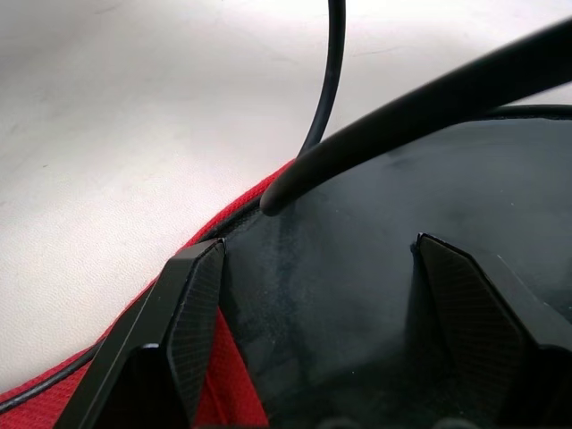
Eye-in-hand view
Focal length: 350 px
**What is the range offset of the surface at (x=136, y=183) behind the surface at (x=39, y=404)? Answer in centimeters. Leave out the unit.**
4.2

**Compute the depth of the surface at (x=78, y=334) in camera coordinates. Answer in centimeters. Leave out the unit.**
9.2

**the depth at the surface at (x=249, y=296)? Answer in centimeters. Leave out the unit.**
9.5

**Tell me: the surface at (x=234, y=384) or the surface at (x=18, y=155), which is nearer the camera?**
surface at (x=234, y=384)

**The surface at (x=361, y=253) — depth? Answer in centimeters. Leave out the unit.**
10.3

